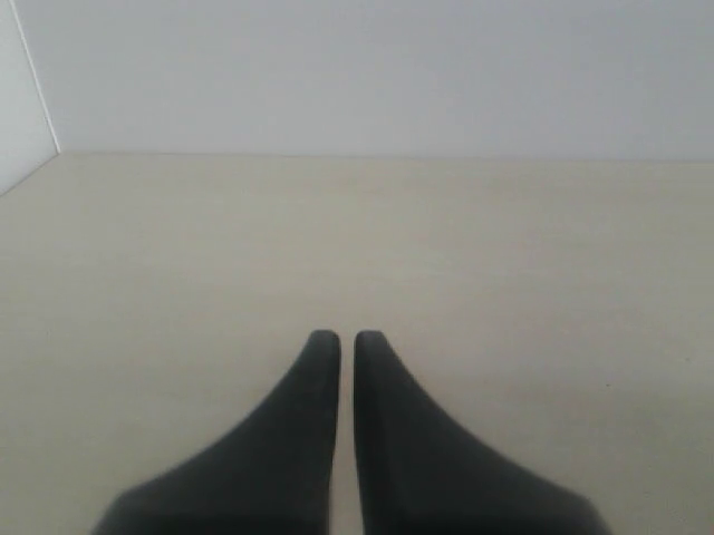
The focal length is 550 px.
the camera and the surface at 484,324 more than 20 cm apart?

yes

Say the depth of the surface at 228,177. I need it in cm.

66.6 cm

In terms of distance from the camera, does the surface at 51,489 exceed the surface at 484,164?

no

depth of the surface at 443,348
I need it in cm.

39.8 cm

Identify whichever of the surface at 169,464 and the surface at 420,105 lies farther from the camera.

the surface at 420,105

In three-dimensional space, how far apart are the surface at 51,489 and the surface at 443,348? I need it in cm.

25.8 cm

